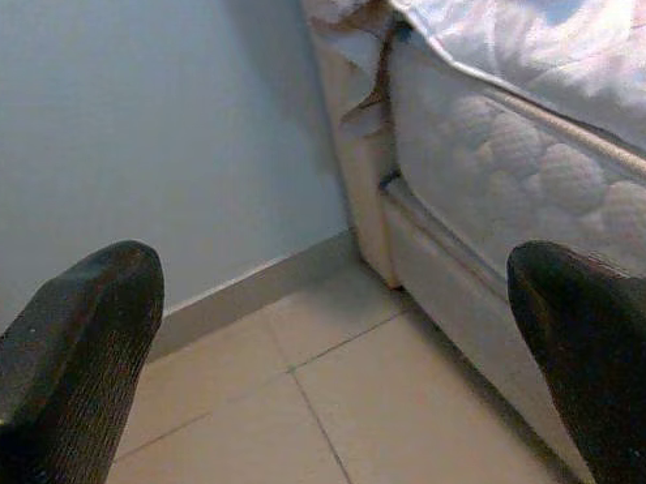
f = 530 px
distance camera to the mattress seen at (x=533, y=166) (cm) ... 49.3
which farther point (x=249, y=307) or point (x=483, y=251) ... point (x=249, y=307)
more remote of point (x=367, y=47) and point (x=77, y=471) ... point (x=367, y=47)
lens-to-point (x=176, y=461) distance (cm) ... 88.2
